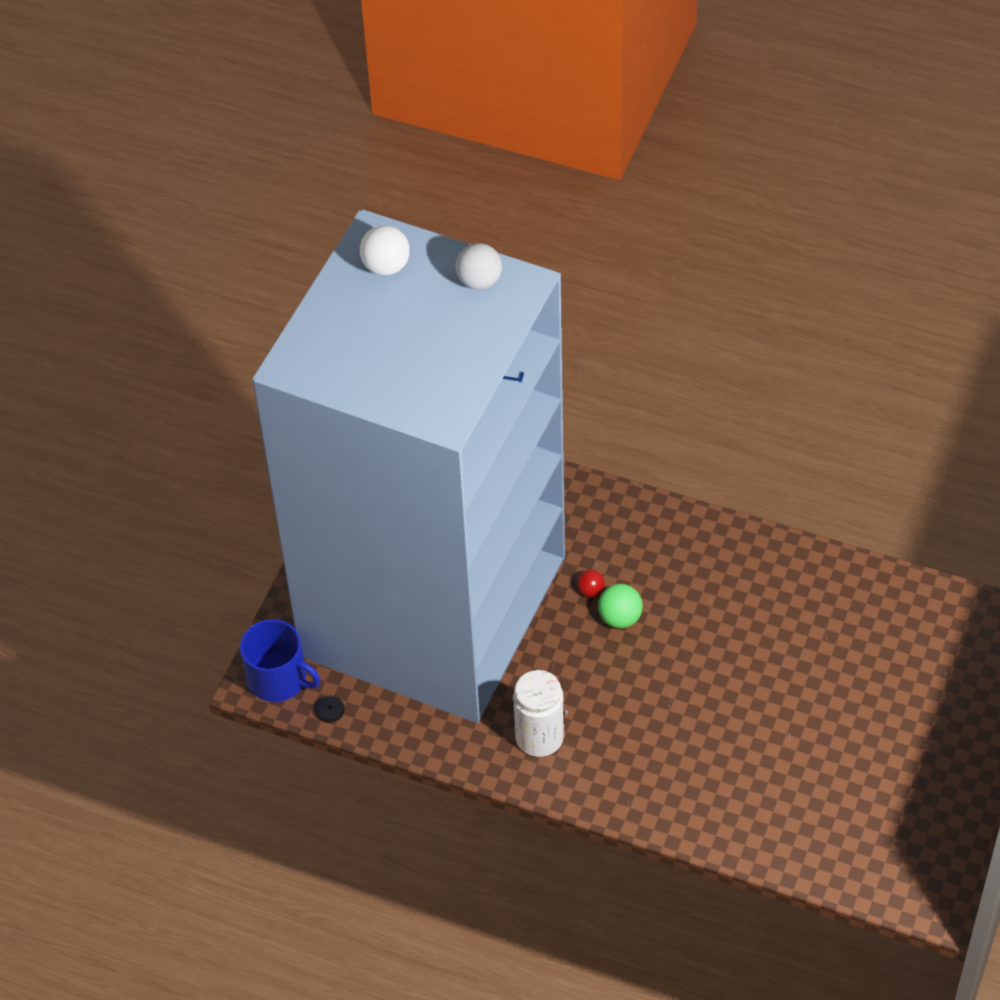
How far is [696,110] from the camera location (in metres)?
5.654

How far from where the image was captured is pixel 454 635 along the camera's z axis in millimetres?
3766

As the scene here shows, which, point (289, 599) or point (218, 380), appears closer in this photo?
point (289, 599)

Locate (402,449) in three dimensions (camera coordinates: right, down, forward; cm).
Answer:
(-12.8, -6.6, 344.1)

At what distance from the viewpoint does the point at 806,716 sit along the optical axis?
12.907 ft

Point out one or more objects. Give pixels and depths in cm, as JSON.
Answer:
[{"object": "mug", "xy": [275, 661], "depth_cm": 401.3}]

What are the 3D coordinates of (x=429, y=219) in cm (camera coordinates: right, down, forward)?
(-14.7, -58.7, 549.5)

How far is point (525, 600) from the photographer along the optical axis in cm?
406.2

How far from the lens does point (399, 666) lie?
390.9 cm

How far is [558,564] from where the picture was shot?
13.451 feet

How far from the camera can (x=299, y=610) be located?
390.6cm

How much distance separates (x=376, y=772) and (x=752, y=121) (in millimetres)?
1759

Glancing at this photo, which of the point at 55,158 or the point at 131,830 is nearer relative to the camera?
the point at 131,830

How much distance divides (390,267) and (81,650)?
1620 millimetres

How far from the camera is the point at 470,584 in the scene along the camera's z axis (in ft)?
11.968

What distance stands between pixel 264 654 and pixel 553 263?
164.1cm

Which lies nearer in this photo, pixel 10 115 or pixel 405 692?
pixel 405 692

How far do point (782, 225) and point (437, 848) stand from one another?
1602 millimetres
